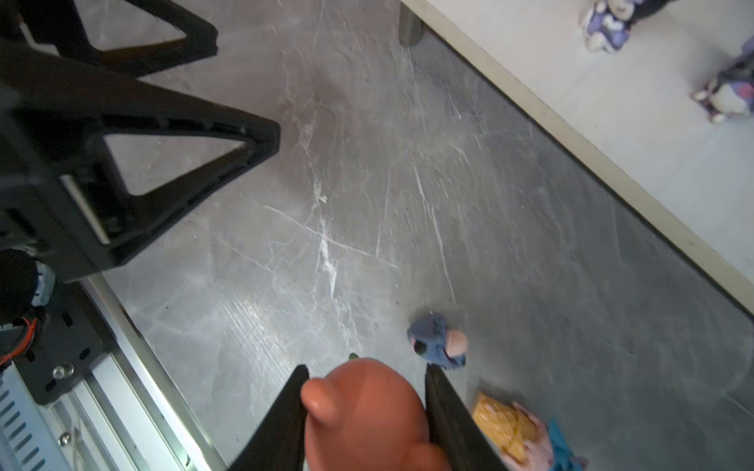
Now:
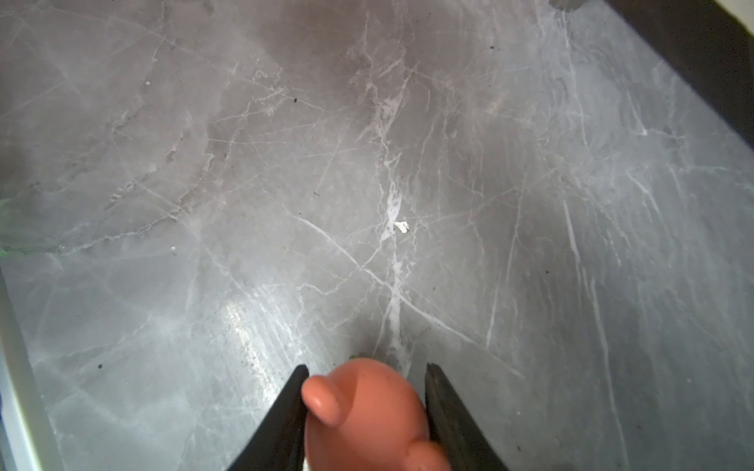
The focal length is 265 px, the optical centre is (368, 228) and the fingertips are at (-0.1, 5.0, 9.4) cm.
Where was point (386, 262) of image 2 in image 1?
[316, 220]
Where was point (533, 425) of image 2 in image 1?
[404, 290]
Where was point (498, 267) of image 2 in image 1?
[379, 211]
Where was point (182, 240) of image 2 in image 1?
[198, 231]
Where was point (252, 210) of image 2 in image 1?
[236, 207]
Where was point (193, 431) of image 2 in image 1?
[224, 329]
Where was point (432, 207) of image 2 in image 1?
[339, 184]
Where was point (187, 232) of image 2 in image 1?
[201, 226]
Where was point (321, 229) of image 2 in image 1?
[277, 209]
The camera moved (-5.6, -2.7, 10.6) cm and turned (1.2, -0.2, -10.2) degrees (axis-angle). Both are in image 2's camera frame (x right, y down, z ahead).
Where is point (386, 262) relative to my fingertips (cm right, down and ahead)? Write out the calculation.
Same point in image 1: (316, 220)
Lens distortion: small
Without the rotation = (316, 220) rotated by (-1.2, 0.2, 10.2) degrees = (319, 217)
Disparity in x = 319 - 386 = -67 px
Pixels from centre = 319 - 368 = -49 px
Depth = (focal length * move right - pixels from centre * move ahead) / disparity = (265 * (-5.6) - (-49) * 10.6) / (-67) = (-1484 - (-519.4)) / (-67) = -964.6 / (-67) = 14.4 cm
Right of the camera = (x - centre x) * depth / focal length = (386 - 368) * 14.4 / 265 = 1.0 cm
Down from the camera = (y - centre y) * depth / focal length = (262 - 228) * 14.4 / 265 = 1.8 cm
From the fingertips = (right, down, depth) - fingertips = (1.0, 1.8, 14.4) - (-0.1, 5.0, 9.4) = (1.1, -3.2, 5.0) cm
Between the fingers? no
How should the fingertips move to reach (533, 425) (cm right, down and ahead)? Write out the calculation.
Same point in image 1: (404, 290)
Lens distortion: small
Without the rotation = (404, 290) rotated by (-1.2, 0.2, 10.2) degrees = (393, 301)
Disparity in x = 393 - 533 = -140 px
Pixels from centre = 393 - 368 = 25 px
Depth = (focal length * move right - pixels from centre * move ahead) / disparity = (265 * (-5.6) - 25 * 10.6) / (-140) = (-1484 - 265) / (-140) = -1749 / (-140) = 12.5 cm
Right of the camera ~ 7.9 cm
Down from the camera ~ 8.8 cm
From the fingertips = (right, down, depth) - fingertips = (7.9, 8.8, 12.5) - (-0.1, 5.0, 9.4) = (8.0, 3.8, 3.1) cm
Between the fingers? no
